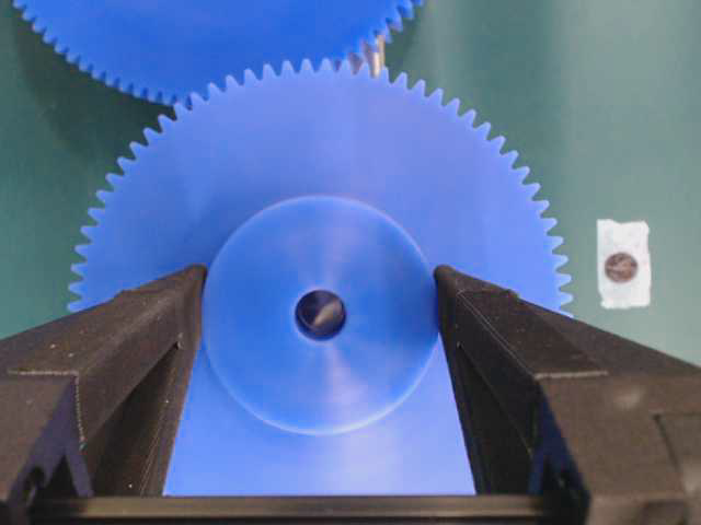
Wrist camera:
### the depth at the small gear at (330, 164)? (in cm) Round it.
Close to 16 cm.

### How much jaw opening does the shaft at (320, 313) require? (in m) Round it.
Maybe 0.01 m.

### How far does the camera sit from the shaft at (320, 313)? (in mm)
The shaft at (320, 313) sits about 156 mm away.

